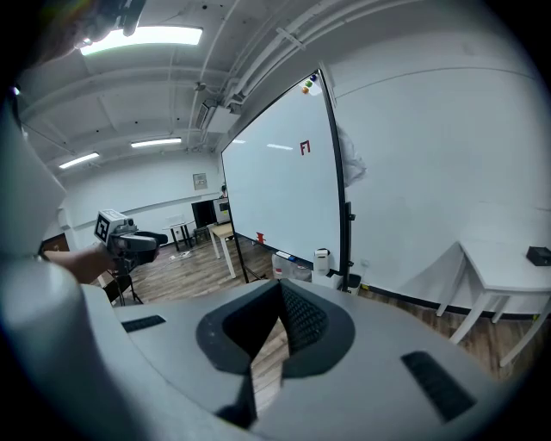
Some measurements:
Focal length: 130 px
In this image, the point at x=195, y=273 is behind the point at x=385, y=292 by roughly 0.99 metres.
From the viewpoint of this photo, the point at x=174, y=192 is 3.55 metres away.
The distance of the point at x=385, y=283 from the point at x=385, y=292 is about 0.11 metres.
The range from the camera to the point at x=190, y=189 is 3.87 metres.
The photo places the point at x=184, y=185 at a depth of 3.73 metres.
The camera is separated from the point at x=385, y=283 by 1.07 metres.
